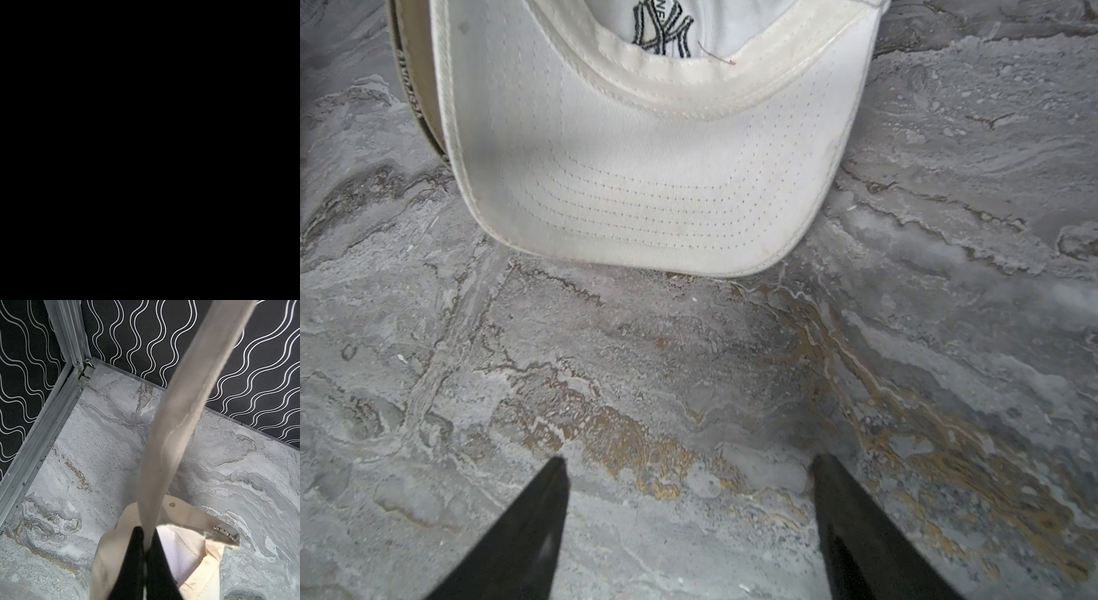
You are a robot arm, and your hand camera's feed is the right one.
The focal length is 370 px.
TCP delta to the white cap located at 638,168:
Left 31 millimeters, up 42 millimeters, forward 134 millimeters
